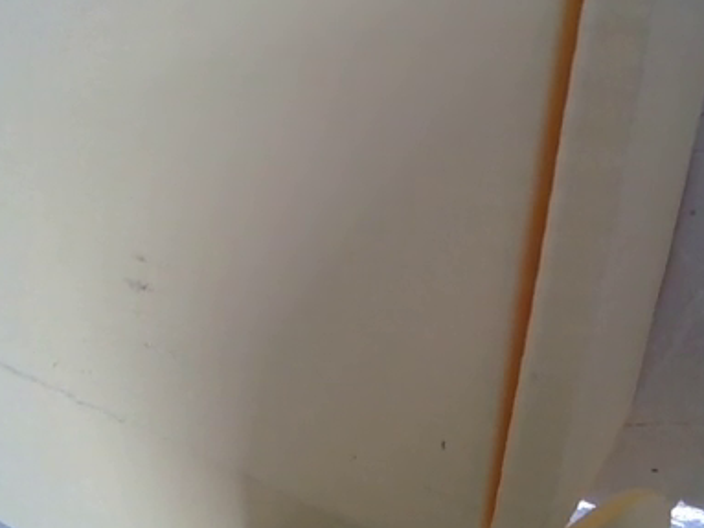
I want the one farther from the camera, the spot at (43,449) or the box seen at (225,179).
spot at (43,449)
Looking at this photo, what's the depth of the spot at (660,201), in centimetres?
7.4
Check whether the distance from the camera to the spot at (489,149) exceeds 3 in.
No
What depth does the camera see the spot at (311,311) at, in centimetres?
7.4
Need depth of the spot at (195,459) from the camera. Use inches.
3.7
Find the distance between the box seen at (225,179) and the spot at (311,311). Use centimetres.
1.6
